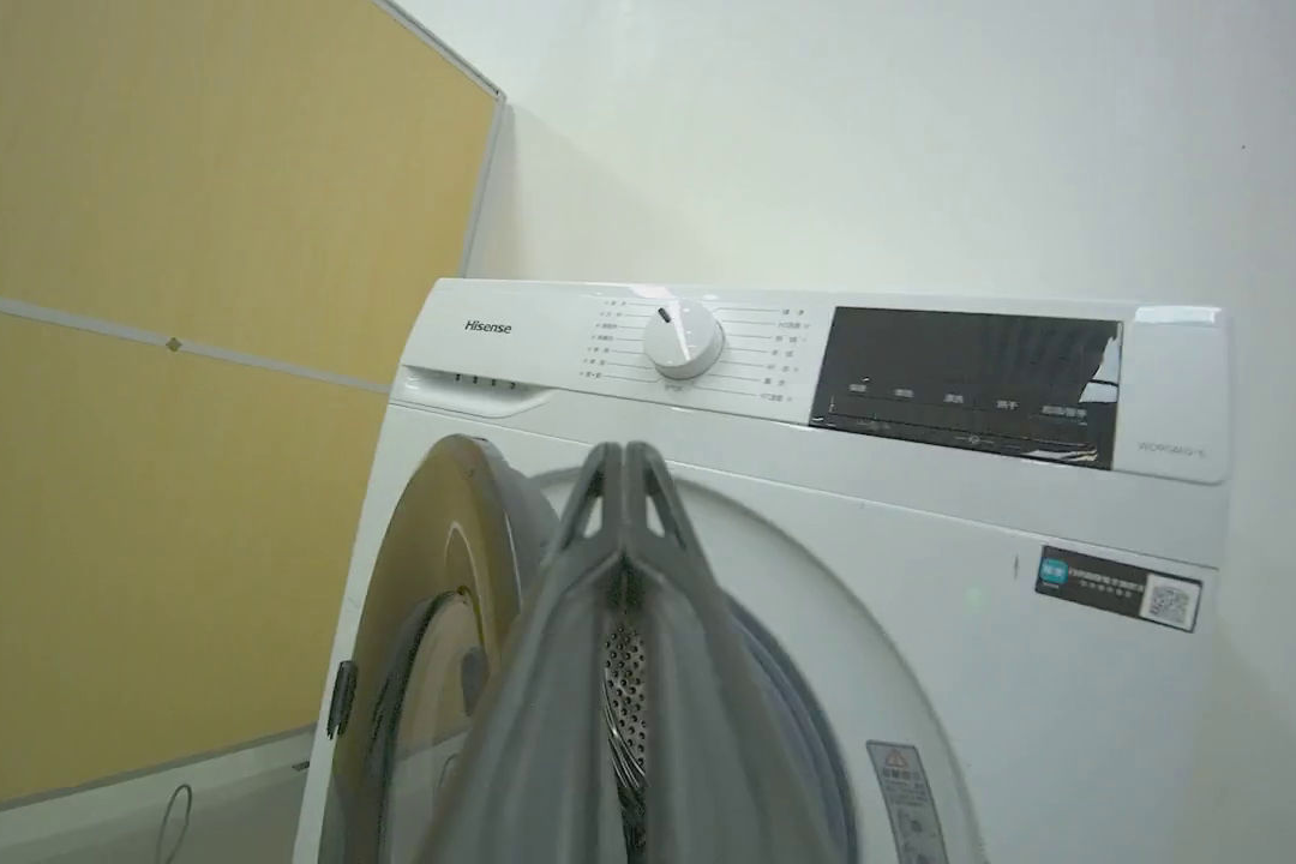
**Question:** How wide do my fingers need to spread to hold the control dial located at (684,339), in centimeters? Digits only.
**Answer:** 6.2

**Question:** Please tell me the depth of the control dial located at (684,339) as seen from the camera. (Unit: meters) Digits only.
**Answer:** 0.443

